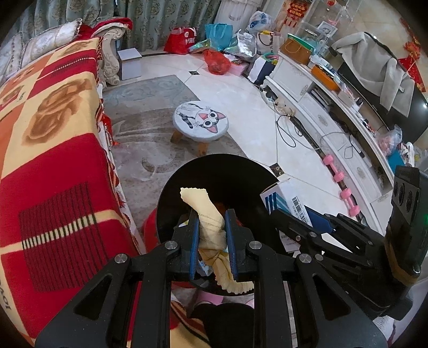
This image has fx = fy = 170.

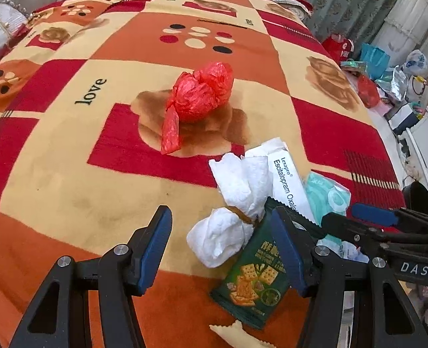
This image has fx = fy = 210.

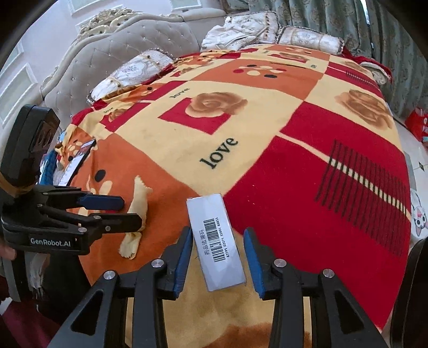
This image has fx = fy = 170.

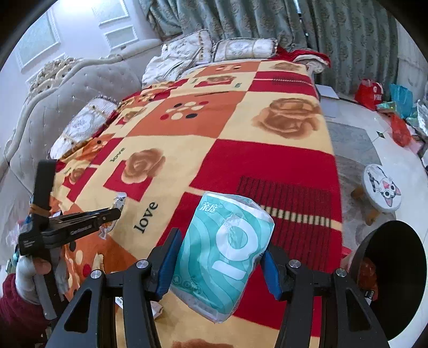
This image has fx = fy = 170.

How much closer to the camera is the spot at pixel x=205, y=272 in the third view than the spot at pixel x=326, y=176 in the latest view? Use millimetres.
121 mm
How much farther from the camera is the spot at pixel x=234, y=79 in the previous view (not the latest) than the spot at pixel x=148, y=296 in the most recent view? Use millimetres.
286 mm
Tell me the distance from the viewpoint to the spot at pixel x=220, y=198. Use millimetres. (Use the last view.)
~108 mm
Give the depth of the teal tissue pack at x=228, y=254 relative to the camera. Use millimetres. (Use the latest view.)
~87 mm
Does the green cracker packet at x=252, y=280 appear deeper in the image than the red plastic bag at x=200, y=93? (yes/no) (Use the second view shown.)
no
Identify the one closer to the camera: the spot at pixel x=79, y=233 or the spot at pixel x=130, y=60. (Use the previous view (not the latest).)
the spot at pixel x=79, y=233
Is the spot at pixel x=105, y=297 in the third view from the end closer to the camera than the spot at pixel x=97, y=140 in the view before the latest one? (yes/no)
yes
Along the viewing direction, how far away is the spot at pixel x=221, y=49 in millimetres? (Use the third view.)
~1016 mm
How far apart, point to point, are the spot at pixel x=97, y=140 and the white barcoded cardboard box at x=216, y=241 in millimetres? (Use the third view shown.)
~413 mm
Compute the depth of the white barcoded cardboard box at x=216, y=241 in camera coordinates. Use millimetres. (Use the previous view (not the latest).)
~100 mm
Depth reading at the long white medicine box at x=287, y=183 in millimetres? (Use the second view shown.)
~167 mm
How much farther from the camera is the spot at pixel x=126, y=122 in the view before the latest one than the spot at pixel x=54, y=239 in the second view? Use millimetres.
211 mm
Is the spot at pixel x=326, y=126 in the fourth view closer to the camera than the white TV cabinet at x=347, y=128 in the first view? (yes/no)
yes
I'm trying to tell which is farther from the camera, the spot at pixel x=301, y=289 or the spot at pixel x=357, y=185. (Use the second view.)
the spot at pixel x=357, y=185
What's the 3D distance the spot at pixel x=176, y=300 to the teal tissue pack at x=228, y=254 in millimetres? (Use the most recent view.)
~135 mm
